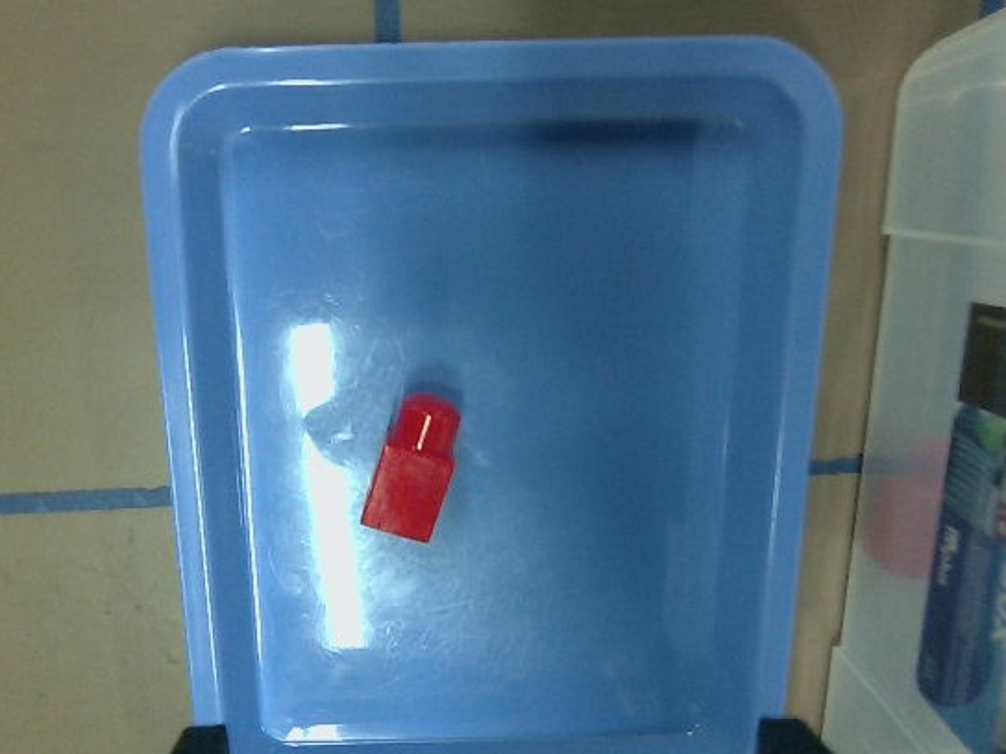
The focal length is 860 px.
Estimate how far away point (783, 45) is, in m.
0.31
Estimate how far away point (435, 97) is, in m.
0.33
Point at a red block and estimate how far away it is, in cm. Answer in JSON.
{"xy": [409, 485], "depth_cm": 34.8}
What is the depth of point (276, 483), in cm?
38.0
